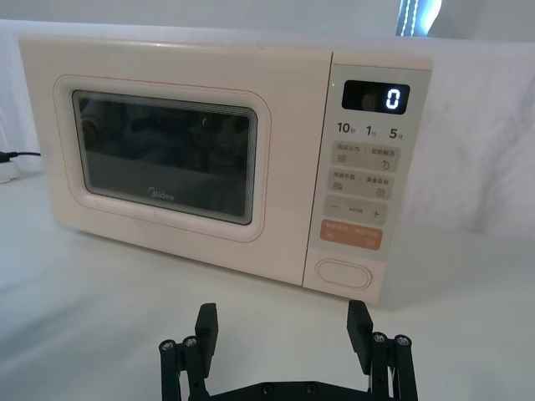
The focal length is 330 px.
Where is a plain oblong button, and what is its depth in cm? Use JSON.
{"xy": [343, 274], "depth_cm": 34.1}
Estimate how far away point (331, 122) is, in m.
0.29
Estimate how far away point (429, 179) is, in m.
0.61
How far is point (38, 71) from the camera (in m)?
0.36
